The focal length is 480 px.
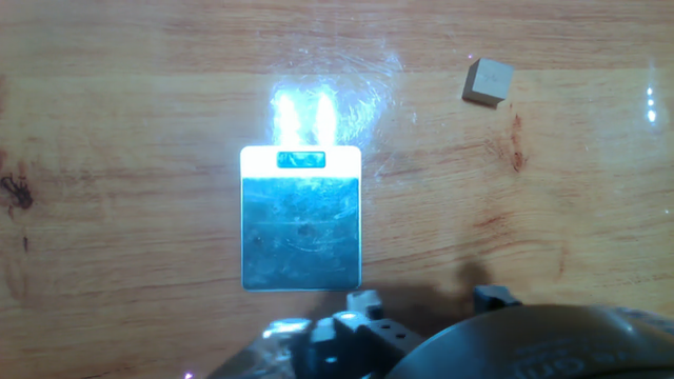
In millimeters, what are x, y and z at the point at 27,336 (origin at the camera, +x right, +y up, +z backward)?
(-274, -124, -413)

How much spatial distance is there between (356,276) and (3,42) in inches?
14.61

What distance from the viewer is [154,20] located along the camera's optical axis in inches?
16.61

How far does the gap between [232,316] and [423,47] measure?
0.967 ft

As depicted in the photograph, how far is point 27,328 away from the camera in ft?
1.356

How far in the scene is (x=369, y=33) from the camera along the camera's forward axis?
43.0 centimetres

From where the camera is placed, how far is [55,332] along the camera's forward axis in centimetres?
41.5

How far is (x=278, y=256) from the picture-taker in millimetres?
417

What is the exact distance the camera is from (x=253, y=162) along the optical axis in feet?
1.360

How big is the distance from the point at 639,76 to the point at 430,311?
0.947ft

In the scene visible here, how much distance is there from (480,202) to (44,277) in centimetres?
38.9

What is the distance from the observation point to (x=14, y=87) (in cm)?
41.5

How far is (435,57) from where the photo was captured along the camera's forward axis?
0.432 meters

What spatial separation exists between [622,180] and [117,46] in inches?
18.47

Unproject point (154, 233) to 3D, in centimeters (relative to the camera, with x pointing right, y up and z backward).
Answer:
(-16.7, -3.6, -42.1)

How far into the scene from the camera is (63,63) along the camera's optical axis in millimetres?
418

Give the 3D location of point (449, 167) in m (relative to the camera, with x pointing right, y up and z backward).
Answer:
(0.095, 0.023, -0.432)

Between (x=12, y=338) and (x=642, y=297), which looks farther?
(x=642, y=297)

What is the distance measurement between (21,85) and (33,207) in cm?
10.7
